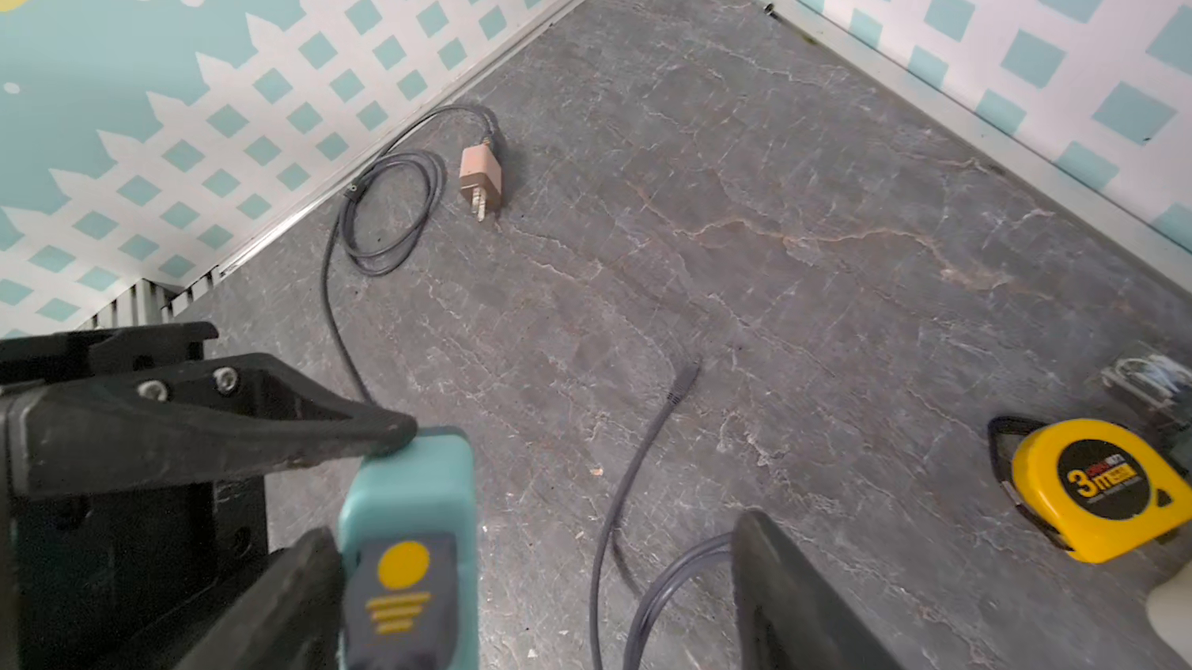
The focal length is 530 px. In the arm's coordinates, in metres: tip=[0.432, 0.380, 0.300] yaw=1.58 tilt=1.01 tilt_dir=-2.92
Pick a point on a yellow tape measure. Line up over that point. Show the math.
Yellow tape measure: pixel (1094, 486)
Spot straight below the gripper: (673, 588)
Offset right in the picture: about 0.209 m
Offset up in the picture: about 0.042 m
Picture right, in the arm's axes = (cos(yaw), sin(yaw)) = (cos(1.58), sin(1.58)) = (-0.009, 1.000)
Picture up, in the arm's axes = (-sin(yaw), cos(yaw)) = (-1.000, -0.009)
Move = offset right * picture right + offset up * picture up = 0.209 * (-0.009, 1.000) + 0.042 * (-1.000, -0.009) = (-0.044, 0.209) m
Target = tip + move = (0.432, 0.380) + (-0.044, 0.209) = (0.388, 0.589) m
Length of the move = sqrt((-0.044)^2 + 0.209^2) = 0.214 m
Lined up already (within 0.02 m)? 0.214 >= 0.02, so no
